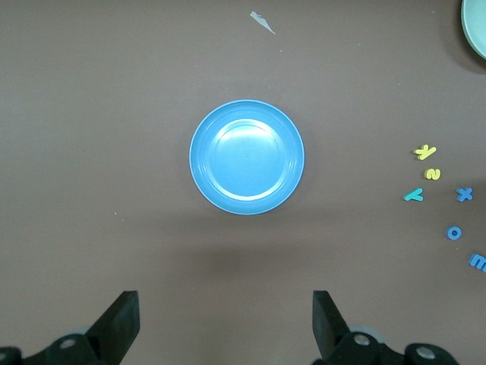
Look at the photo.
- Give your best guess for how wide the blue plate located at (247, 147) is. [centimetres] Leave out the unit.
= 19.8
